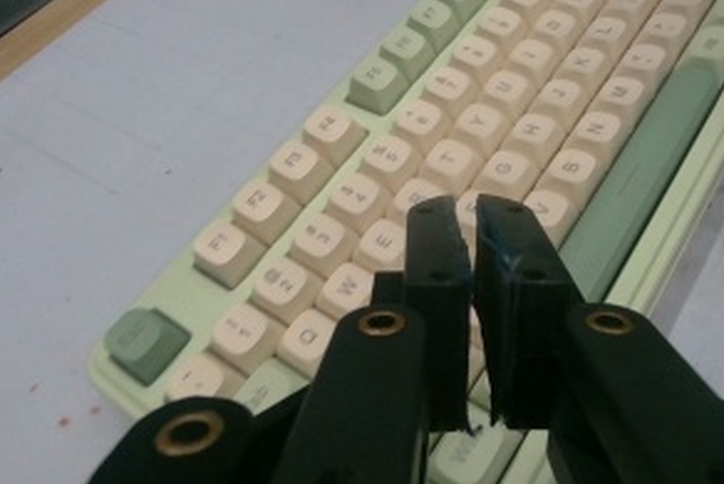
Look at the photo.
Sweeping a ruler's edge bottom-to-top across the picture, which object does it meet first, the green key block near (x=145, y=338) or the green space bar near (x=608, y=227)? The green key block.
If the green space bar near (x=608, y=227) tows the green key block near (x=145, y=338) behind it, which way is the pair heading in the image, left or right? Right.
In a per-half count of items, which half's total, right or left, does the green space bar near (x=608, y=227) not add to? Left.
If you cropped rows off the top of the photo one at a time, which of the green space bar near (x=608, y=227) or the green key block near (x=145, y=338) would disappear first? The green space bar.
